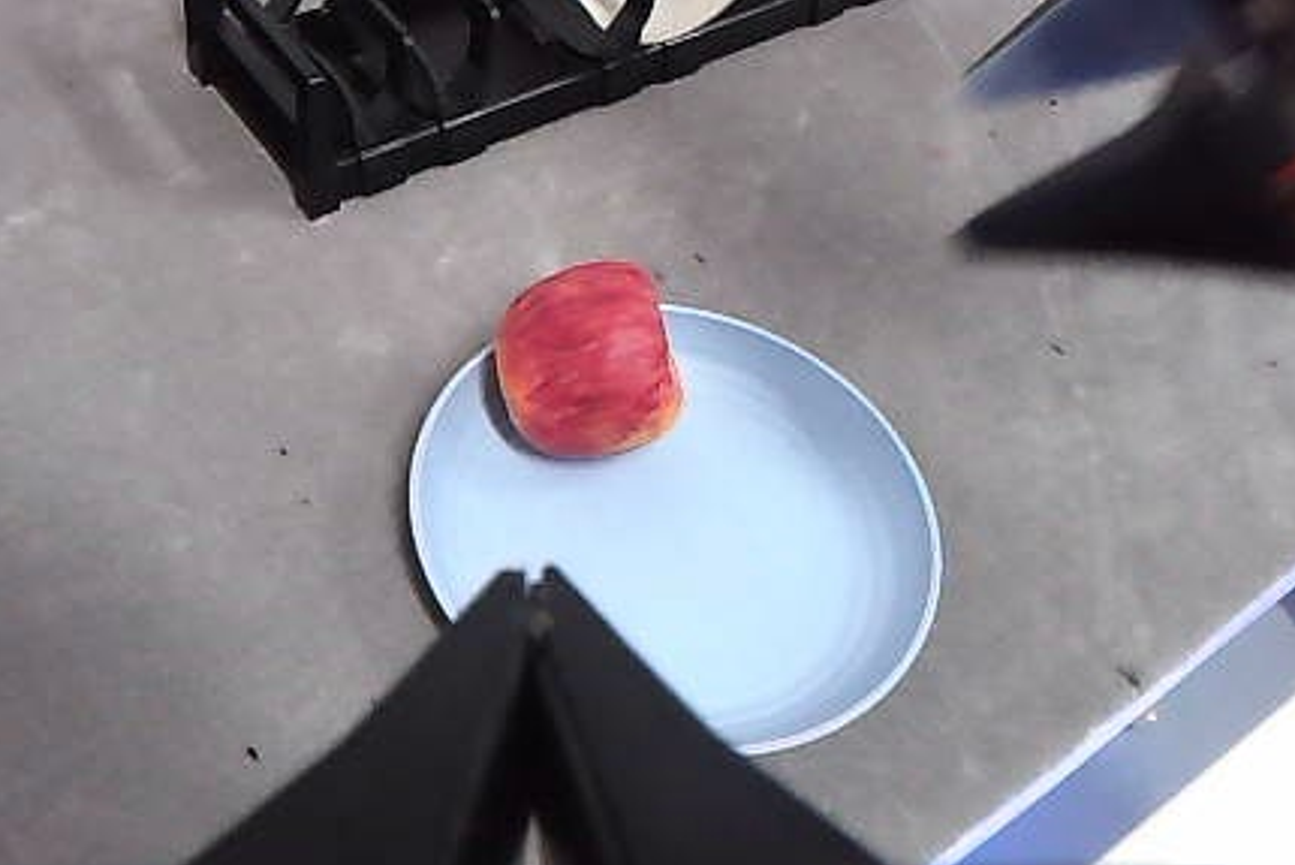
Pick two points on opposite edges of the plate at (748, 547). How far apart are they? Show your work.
True span ≈ 20.0 cm
Opposite edges: (437, 396), (933, 623)
Span in pixels = √((933 - 437)² + (623 - 396)²) = 545 px
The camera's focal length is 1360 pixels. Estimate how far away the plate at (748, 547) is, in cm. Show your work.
Depth = focal length × true span / span in pixels = 1360 × 20.0 / 545 = 49.9 cm
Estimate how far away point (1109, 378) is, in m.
0.600
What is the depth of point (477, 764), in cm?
9.2
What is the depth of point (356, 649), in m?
0.478
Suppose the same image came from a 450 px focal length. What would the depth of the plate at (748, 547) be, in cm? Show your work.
Depth = focal length × true span / span in pixels = 450 × 20.0 / 545 = 16.5 cm
